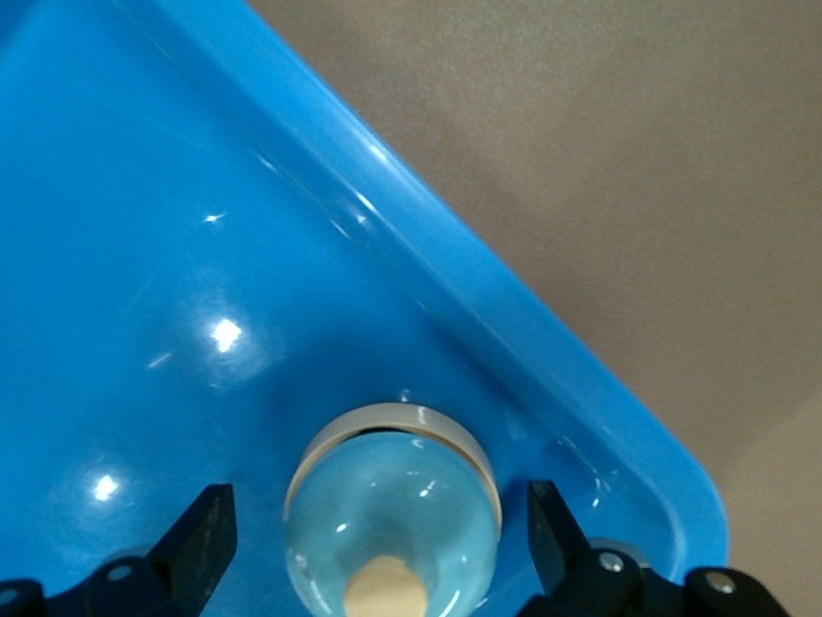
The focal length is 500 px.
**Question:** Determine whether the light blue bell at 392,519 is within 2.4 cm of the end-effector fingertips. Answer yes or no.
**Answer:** no

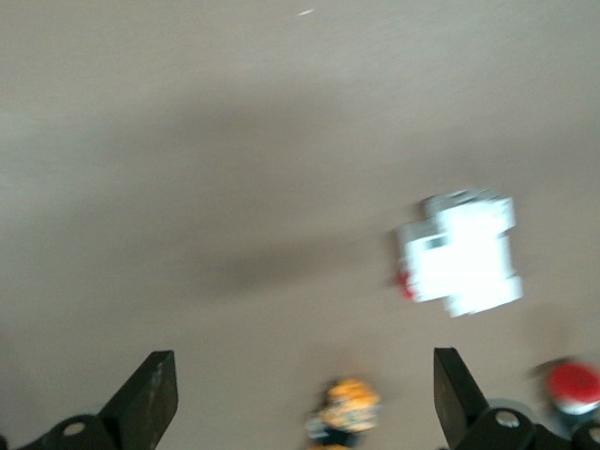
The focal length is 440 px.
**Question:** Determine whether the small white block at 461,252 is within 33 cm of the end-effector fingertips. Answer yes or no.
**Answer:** yes

